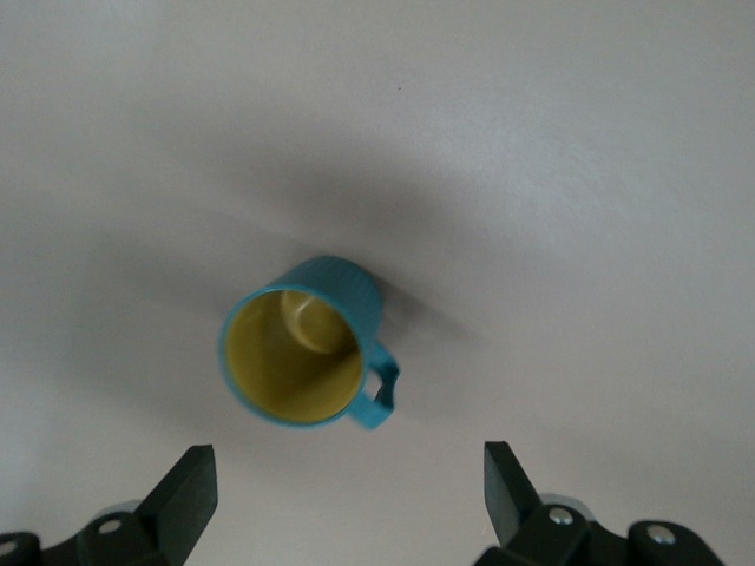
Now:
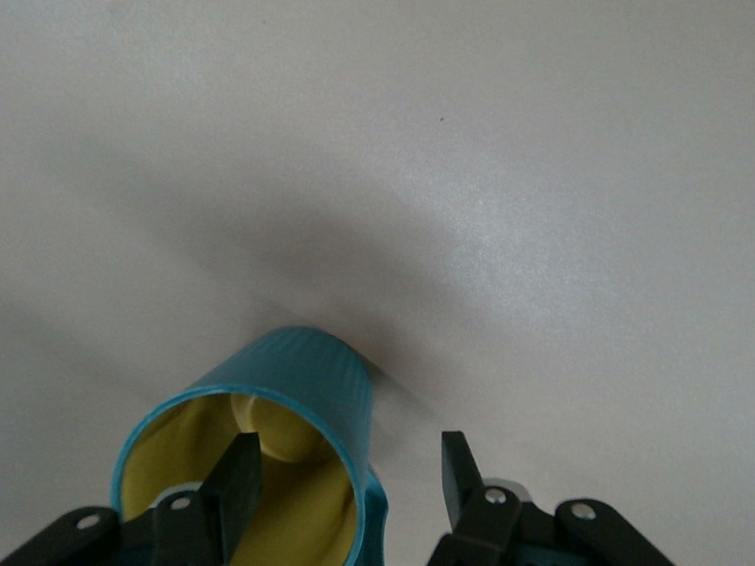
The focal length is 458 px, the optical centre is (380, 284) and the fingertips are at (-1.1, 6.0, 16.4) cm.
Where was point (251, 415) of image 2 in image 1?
[299, 318]
